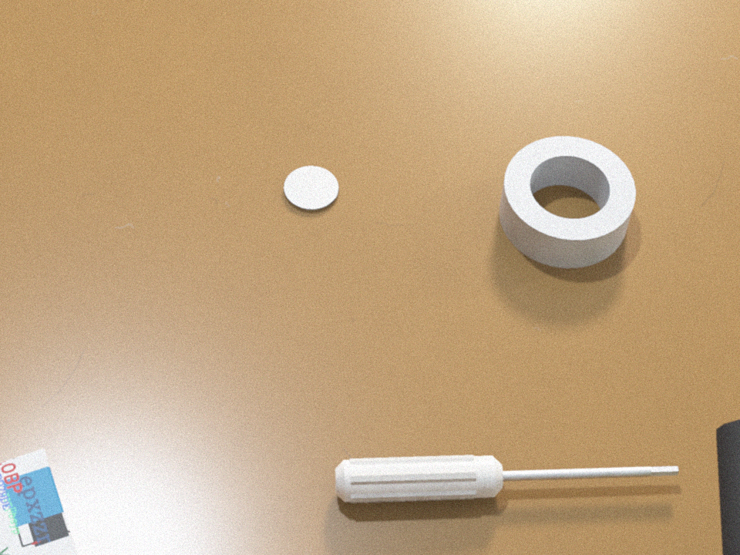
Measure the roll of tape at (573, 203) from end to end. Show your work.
Physical size ≈ 5.1 cm
Endpoints: (503, 186), (629, 217)
Size in pixels = √((629 - 503)² + (217 - 186)²) = 130 px
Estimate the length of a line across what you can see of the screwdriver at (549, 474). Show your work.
Physical size ≈ 12.3 cm
Endpoints: (335, 481), (678, 470)
Size in pixels = √((678 - 335)² + (481 - 470)²) = 343 px
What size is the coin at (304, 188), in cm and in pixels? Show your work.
Physical size ≈ 2.2 cm
Endpoints: (284, 188), (338, 188)
Size in pixels = 338 - 284 = 54 px
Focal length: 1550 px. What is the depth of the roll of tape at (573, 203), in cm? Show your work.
Depth = focal length × physical size / size in pixels = 1550 × 5.1 / 130 = 60.8 cm
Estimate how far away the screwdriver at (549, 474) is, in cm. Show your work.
Depth = focal length × physical size / size in pixels = 1550 × 12.3 / 343 = 55.6 cm
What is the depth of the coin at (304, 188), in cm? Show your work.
Depth = focal length × physical size / size in pixels = 1550 × 2.2 / 54 = 63.1 cm
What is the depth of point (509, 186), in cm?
61.4
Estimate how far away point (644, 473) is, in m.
0.554
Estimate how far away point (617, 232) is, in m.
0.609
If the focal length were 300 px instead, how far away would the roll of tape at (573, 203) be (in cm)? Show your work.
Depth = focal length × physical size / size in pixels = 300 × 5.1 / 130 = 11.8 cm
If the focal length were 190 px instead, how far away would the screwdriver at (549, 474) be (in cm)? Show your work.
Depth = focal length × physical size / size in pixels = 190 × 12.3 / 343 = 6.8 cm
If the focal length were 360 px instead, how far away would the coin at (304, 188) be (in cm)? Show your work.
Depth = focal length × physical size / size in pixels = 360 × 2.2 / 54 = 14.7 cm
